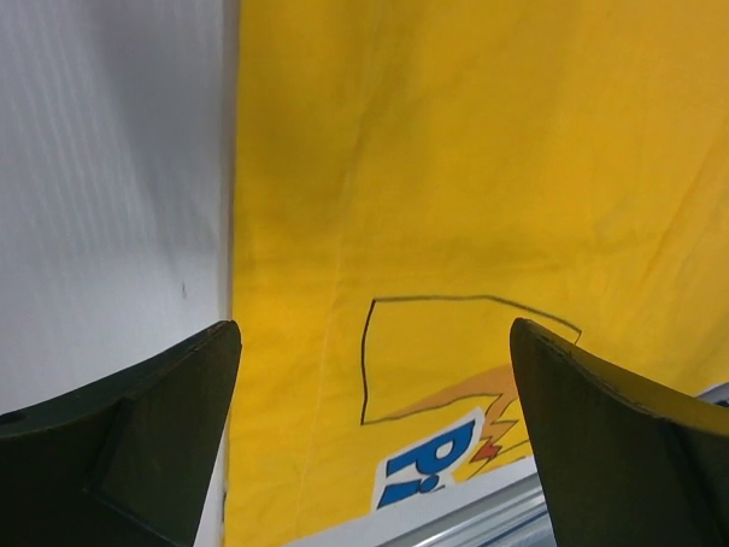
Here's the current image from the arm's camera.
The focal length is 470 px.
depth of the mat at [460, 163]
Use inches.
7.4
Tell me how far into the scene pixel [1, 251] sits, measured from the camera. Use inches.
5.3
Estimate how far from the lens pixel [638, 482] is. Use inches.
3.0
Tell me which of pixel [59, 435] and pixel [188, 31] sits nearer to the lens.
pixel [59, 435]
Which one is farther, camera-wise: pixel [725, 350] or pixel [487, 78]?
pixel [725, 350]
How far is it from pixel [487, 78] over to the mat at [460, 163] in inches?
1.3
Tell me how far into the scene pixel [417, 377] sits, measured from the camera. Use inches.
10.0
